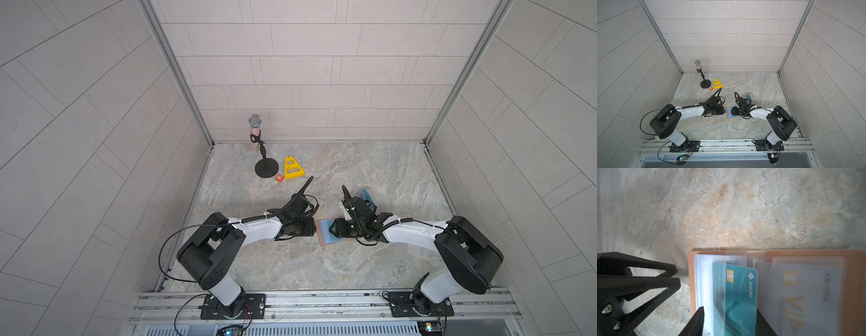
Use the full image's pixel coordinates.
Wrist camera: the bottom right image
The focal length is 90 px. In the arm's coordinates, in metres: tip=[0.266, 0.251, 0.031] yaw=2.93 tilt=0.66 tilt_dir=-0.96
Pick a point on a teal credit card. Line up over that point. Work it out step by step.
Teal credit card: at (741, 298)
Spot straight below the gripper: (727, 310)
Offset right in the picture ~ 0.017 m
Offset up in the picture ~ 0.018 m
Picture right, in the arm's axes = (cos(yaw), sin(yaw)) = (cos(2.93), sin(2.93)) = (-0.978, 0.210)
Picture up, in the arm's axes = (-sin(yaw), cos(yaw)) = (-0.210, -0.978)
Move = offset right * picture right + offset up * picture up = 0.017 * (-0.978, 0.210) + 0.018 * (-0.210, -0.978) = (-0.020, -0.014) m
Goal = tip + move = (0.266, 0.251) + (-0.020, -0.014) = (0.246, 0.237) m
Distance to move = sqrt((-0.020)**2 + (-0.014)**2) = 0.024 m
Lined up before moving (within 0.02 m)? 0.024 >= 0.02, so no
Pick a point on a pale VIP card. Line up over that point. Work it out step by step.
Pale VIP card: at (808, 291)
Spot straight below the gripper: (727, 310)
Offset right in the picture ~ 0.064 m
Offset up in the picture ~ 0.026 m
Picture right, in the arm's axes = (cos(yaw), sin(yaw)) = (cos(2.93), sin(2.93)) = (-0.978, 0.210)
Picture up, in the arm's axes = (-sin(yaw), cos(yaw)) = (-0.210, -0.978)
Move = offset right * picture right + offset up * picture up = 0.064 * (-0.978, 0.210) + 0.026 * (-0.210, -0.978) = (-0.068, -0.012) m
Goal = tip + move = (0.266, 0.251) + (-0.068, -0.012) = (0.198, 0.239) m
Distance to move = sqrt((-0.068)**2 + (-0.012)**2) = 0.069 m
Lined up before moving (within 0.02 m)? 0.069 >= 0.02, so no
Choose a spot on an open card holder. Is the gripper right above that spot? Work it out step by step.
Open card holder: at (691, 284)
Spot straight below the gripper: (727, 310)
Offset right in the picture ~ -0.075 m
Offset up in the picture ~ 0.010 m
Picture right, in the arm's axes = (cos(yaw), sin(yaw)) = (cos(2.93), sin(2.93)) = (-0.978, 0.210)
Picture up, in the arm's axes = (-sin(yaw), cos(yaw)) = (-0.210, -0.978)
Move = offset right * picture right + offset up * picture up = -0.075 * (-0.978, 0.210) + 0.010 * (-0.210, -0.978) = (0.071, -0.026) m
Goal = tip + move = (0.266, 0.251) + (0.071, -0.026) = (0.337, 0.225) m
Distance to move = sqrt(0.071**2 + (-0.026)**2) = 0.076 m
Lined up (within 0.02 m)? 0.076 >= 0.02, so no
